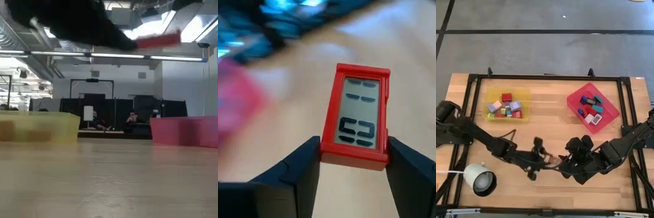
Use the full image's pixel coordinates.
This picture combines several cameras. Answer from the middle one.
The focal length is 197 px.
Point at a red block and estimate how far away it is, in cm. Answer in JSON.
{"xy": [358, 115], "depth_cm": 11.1}
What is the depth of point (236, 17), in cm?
43.4
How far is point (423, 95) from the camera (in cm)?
24.6
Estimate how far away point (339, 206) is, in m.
0.20
